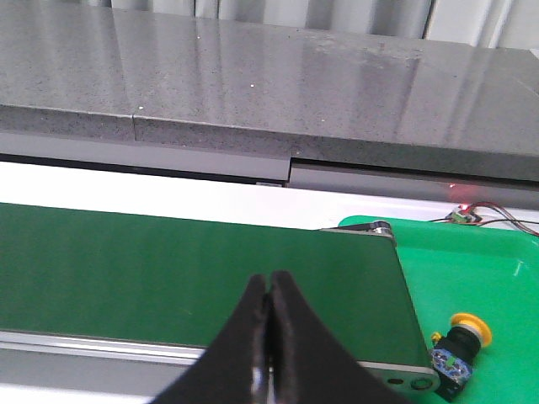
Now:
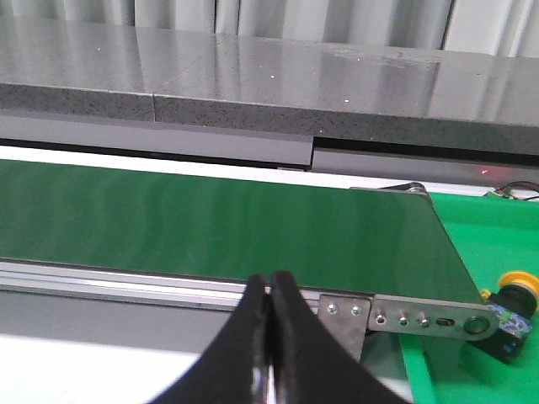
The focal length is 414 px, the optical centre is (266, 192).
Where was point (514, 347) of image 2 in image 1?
[455, 389]
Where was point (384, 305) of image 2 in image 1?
hidden
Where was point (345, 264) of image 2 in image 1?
hidden
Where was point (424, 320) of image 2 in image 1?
hidden
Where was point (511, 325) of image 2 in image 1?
[455, 370]
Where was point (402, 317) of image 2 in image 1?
hidden
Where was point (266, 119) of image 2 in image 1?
[245, 141]
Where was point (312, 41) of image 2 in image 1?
[295, 28]
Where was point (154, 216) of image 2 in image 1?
[137, 271]
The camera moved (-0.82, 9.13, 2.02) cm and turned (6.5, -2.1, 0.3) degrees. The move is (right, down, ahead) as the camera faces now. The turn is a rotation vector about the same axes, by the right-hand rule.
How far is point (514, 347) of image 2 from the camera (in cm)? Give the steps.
In image 1: (455, 389)
Lens distortion: small
Corrected for the turn = (455, 389) rotated by (-6.5, 2.1, -0.3) degrees = (488, 453)
Parallax in y = 453 - 347 = 106 px
Pixels from centre = 453 - 192 = 261 px
Depth = (focal length * move down - pixels from centre * move ahead) / parallax = (414 * 9.13 - 261 * 2.02) / 106 = (3779.82 - 527.22) / 106 = 3252.6 / 106 = 30.7 cm
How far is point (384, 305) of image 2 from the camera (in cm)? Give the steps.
In image 1: hidden, so can't triangulate
Estimated depth: about 26.9 cm
